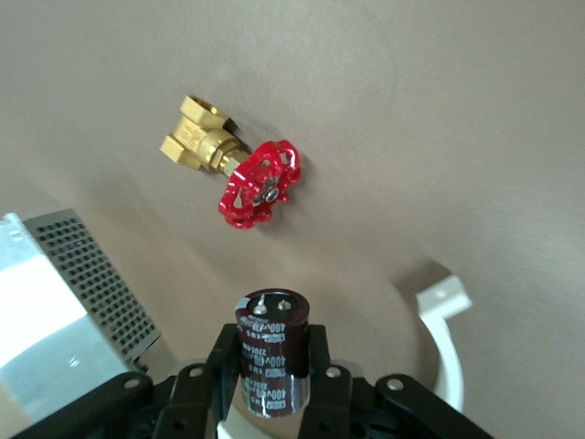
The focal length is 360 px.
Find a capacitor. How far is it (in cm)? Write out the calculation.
Position in the image: (271, 348)
Opposite edges: (272, 289), (272, 418)
Size in pixels = 418 - 289 = 129 px
Actual size ≈ 5.2 cm
Distance from the camera = focal length · actual size / size in pixels = 360 · 5.2 / 129 = 14.5 cm
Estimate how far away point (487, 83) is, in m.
0.17
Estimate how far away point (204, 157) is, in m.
0.19
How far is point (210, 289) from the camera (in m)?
0.23
